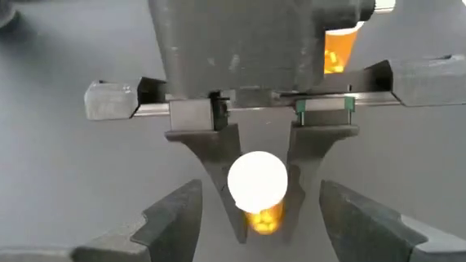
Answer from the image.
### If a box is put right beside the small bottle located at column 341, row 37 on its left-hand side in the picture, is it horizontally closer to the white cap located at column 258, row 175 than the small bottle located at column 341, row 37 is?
yes

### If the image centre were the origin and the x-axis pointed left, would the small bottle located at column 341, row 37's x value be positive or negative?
negative

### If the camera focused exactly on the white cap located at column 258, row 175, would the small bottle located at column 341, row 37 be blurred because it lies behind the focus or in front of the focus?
behind the focus

